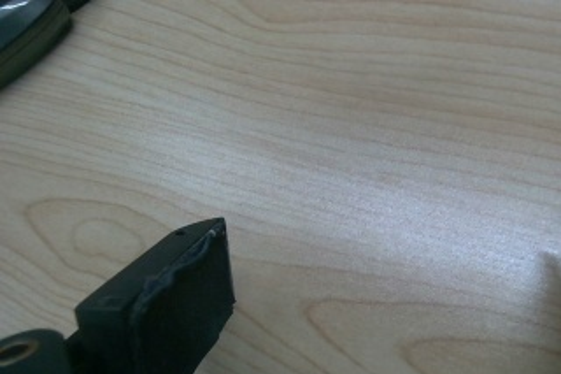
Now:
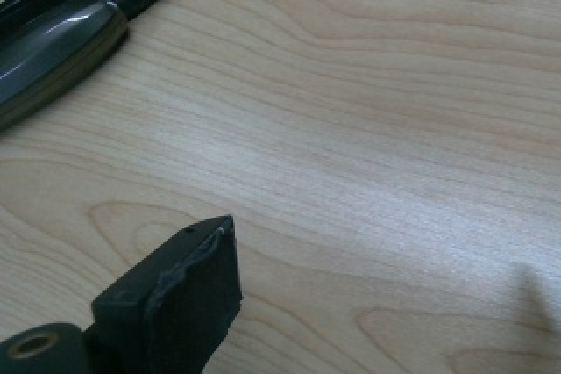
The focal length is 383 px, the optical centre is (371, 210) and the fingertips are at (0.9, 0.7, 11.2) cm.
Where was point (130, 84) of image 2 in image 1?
[72, 77]
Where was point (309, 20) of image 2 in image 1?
[260, 5]
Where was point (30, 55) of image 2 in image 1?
out of view
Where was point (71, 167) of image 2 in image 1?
[6, 165]
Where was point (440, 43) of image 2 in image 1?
[398, 23]
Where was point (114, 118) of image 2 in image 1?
[55, 112]
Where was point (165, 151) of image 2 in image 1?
[108, 145]
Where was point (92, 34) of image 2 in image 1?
[28, 23]
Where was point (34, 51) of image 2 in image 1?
out of view
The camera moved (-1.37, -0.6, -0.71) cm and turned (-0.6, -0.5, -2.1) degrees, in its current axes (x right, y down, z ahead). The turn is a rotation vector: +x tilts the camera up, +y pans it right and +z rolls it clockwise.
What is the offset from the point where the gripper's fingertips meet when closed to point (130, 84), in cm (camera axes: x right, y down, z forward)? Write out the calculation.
In image 1: (72, 77)
Lens distortion: small
Corrected for the turn = (72, 77) rotated by (0.6, 0.5, 2.1) degrees = (81, 63)
Disparity in x = 81 − 130 = -49 px
Pixels from centre = 81 − 371 = -290 px
Depth = (focal length × move right − pixels from centre × move ahead) / disparity = (383 × (-1.37) − (-290) × (-0.71)) / (-49) = (-524.71 − 205.9) / (-49) = -730.61 / (-49) = 14.9 cm
Right of the camera = (x − centre x) × depth / focal length = (130 − 371) × 14.9 / 383 = -9.4 cm
Down from the camera = (y − centre y) × depth / focal length = (84 − 210) × 14.9 / 383 = -4.9 cm
From the fingertips = (right, down, depth) − fingertips = (-9.4, -4.9, 14.9) − (0.9, 0.7, 11.2) = (-10.3, -5.6, 3.7) cm
Between the fingers? no
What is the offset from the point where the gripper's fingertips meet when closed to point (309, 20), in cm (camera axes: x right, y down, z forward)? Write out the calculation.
In image 1: (260, 5)
Lens distortion: small
Corrected for the turn = (260, 5) rotated by (0.6, 0.5, 2.1) degrees = (271, -4)
Disparity in x = 271 − 309 = -38 px
Pixels from centre = 271 − 371 = -100 px
Depth = (focal length × move right − pixels from centre × move ahead) / disparity = (383 × (-1.37) − (-100) × (-0.71)) / (-38) = (-524.71 − 71) / (-38) = -595.71 / (-38) = 15.7 cm
Right of the camera = (x − centre x) × depth / focal length = (309 − 371) × 15.7 / 383 = -2.5 cm
Down from the camera = (y − centre y) × depth / focal length = (20 − 210) × 15.7 / 383 = -7.8 cm
From the fingertips = (right, down, depth) − fingertips = (-2.5, -7.8, 15.7) − (0.9, 0.7, 11.2) = (-3.4, -8.5, 4.5) cm
Between the fingers? no
